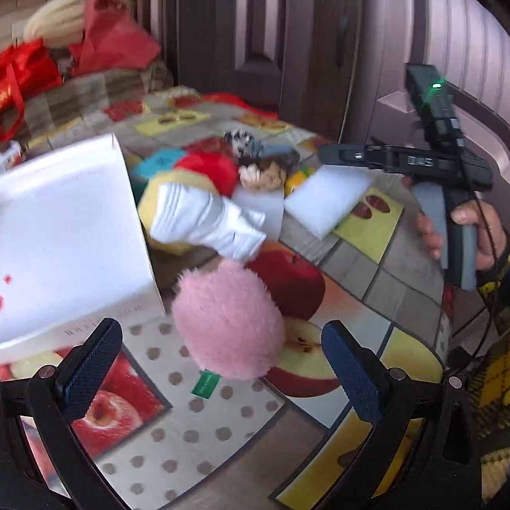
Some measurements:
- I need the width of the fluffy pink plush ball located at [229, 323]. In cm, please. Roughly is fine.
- It's about 6 centimeters across.
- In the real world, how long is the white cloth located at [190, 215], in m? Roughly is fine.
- Looks like 0.08 meters.
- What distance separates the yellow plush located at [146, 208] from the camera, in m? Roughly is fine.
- The camera is 0.18 meters from the yellow plush located at [146, 208].
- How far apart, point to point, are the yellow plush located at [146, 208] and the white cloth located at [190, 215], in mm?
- About 44 millimeters.
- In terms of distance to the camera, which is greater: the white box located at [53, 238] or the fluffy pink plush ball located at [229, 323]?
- That would be the white box.
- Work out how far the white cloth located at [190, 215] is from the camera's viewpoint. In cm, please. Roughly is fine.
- Looks like 16 centimeters.
